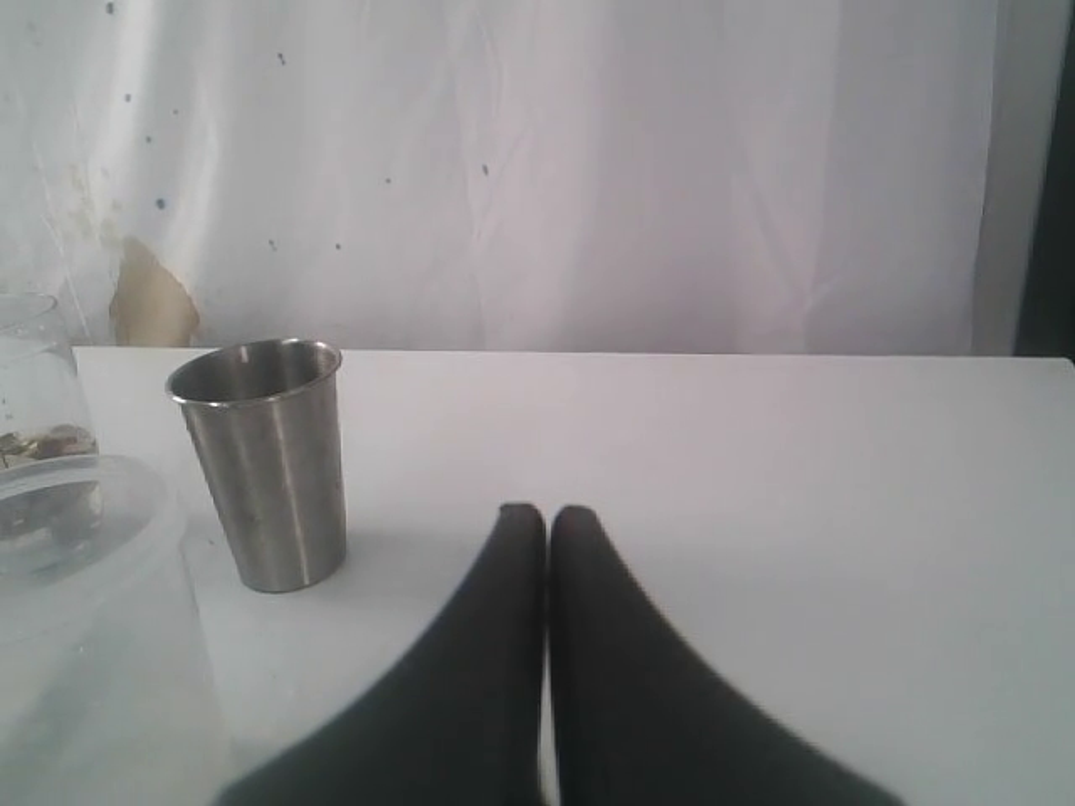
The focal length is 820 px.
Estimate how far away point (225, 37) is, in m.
0.799
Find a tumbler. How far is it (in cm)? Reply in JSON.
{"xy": [266, 462], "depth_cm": 38.4}
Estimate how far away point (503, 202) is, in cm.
79.3
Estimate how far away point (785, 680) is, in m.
0.347
